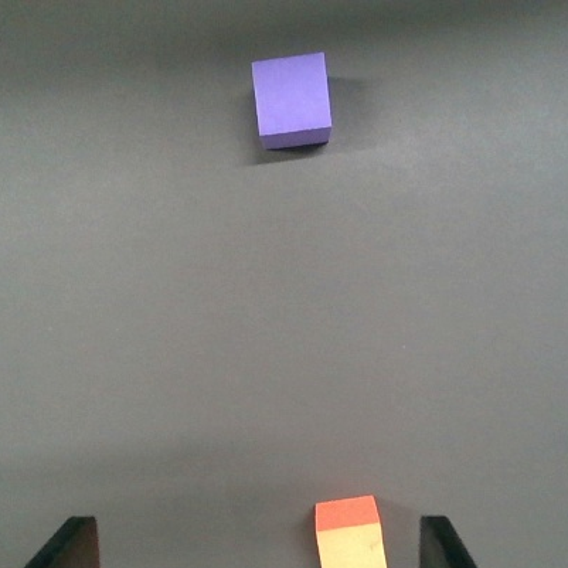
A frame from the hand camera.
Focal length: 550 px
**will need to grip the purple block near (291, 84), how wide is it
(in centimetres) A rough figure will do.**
6 cm.

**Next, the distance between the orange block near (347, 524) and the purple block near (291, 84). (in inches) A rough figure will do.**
16 in.

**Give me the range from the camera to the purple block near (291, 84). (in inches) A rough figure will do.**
18 in.

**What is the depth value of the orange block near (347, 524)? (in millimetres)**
514 mm.

